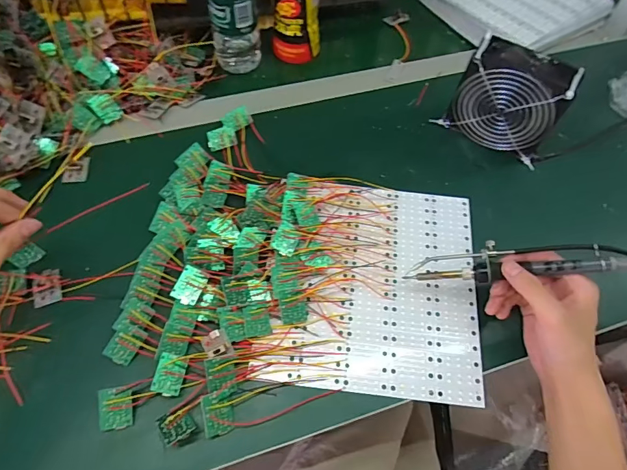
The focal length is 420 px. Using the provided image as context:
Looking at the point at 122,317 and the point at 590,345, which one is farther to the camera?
the point at 122,317

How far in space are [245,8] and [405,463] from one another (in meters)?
0.650

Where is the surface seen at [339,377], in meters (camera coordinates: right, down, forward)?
(0.025, 0.139, 0.407)

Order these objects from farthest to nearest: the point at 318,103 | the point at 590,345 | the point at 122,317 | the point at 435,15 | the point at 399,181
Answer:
the point at 435,15
the point at 318,103
the point at 399,181
the point at 122,317
the point at 590,345

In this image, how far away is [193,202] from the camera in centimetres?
47.6

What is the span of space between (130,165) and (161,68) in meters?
0.142

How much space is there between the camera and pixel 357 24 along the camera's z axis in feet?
2.423

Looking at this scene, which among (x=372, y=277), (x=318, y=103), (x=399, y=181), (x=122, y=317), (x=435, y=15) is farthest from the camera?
(x=435, y=15)

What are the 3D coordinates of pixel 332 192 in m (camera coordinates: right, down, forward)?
(0.023, -0.051, 0.503)

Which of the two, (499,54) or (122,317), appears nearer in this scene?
(122,317)

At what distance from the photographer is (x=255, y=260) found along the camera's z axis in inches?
17.48

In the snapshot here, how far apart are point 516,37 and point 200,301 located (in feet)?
1.938

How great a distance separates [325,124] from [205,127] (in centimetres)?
15.7

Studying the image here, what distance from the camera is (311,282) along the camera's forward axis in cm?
44.8

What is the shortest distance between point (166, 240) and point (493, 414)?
1023mm

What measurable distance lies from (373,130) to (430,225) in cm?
15.4

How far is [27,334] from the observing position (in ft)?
1.337

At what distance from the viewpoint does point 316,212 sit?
485mm

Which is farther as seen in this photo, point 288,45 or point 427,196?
point 288,45

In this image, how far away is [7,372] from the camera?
0.389m

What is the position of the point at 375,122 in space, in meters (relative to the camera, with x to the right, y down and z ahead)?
(0.084, -0.152, 0.565)

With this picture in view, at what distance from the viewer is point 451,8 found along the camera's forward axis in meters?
0.687

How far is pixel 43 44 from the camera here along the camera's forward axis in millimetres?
538
